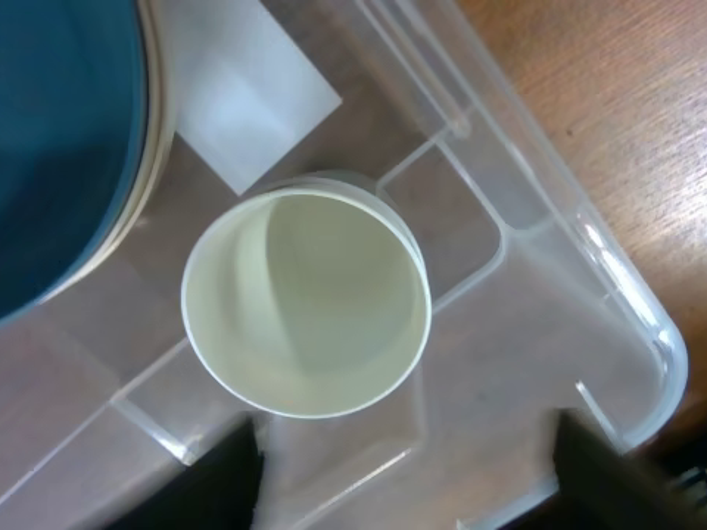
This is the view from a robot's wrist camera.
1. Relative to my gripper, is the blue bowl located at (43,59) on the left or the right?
The side of the gripper that the blue bowl located at (43,59) is on is the left.
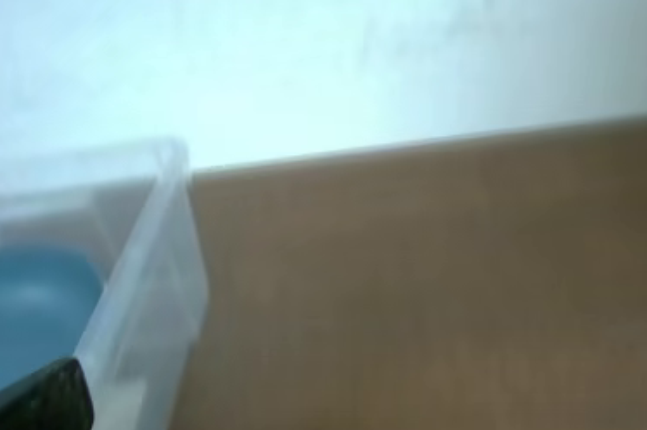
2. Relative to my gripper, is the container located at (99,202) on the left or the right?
The side of the gripper that the container located at (99,202) is on is the left.
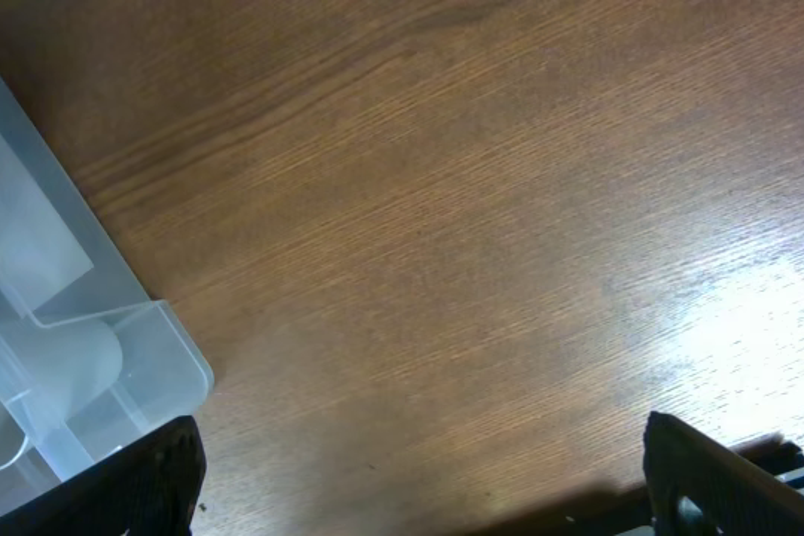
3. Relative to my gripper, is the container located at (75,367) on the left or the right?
The side of the gripper that the container located at (75,367) is on is the left.
